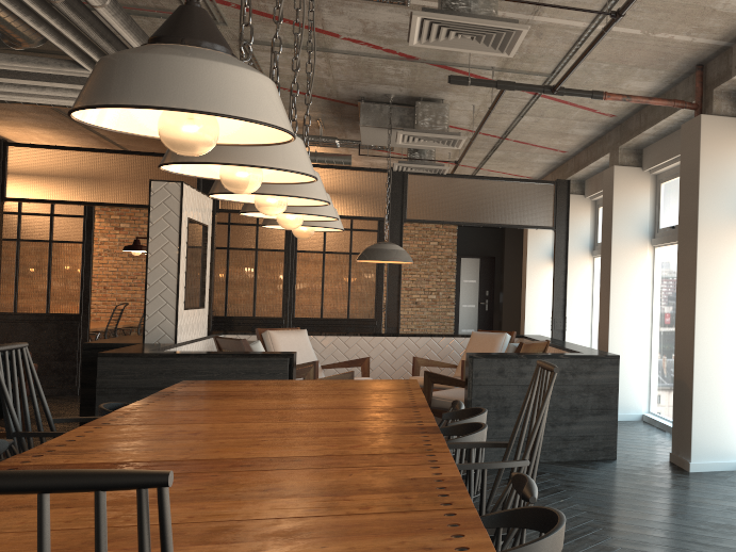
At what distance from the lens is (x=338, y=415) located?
3683 millimetres

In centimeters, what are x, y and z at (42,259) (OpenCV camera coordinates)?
(-348, -18, 1213)

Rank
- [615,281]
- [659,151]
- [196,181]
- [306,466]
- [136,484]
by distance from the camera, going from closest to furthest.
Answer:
1. [136,484]
2. [306,466]
3. [659,151]
4. [615,281]
5. [196,181]

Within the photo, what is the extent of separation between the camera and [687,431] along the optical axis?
627cm

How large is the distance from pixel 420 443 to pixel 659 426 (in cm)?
608

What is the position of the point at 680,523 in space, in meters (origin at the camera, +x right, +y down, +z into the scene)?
(1.68, 1.41, 4.74)

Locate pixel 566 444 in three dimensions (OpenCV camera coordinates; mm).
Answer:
(1456, 1307, 6782)

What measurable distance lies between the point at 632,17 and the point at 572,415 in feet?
9.91

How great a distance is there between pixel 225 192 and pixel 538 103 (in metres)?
5.86

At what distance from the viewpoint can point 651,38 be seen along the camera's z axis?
5.95 metres

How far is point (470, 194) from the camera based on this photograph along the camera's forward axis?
1103 cm

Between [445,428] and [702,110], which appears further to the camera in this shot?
[702,110]

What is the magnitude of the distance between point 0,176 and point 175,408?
777 cm

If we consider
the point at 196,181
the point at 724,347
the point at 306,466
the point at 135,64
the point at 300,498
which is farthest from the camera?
the point at 196,181

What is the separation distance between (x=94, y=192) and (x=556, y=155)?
5046 mm

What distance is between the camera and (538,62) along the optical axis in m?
6.93

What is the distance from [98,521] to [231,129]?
0.93 metres

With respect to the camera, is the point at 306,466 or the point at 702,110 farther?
the point at 702,110

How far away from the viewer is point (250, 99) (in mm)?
1739

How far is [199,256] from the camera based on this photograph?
886cm

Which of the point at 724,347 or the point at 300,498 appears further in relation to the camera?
the point at 724,347

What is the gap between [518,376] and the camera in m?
6.80

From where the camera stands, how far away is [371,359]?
10257 millimetres
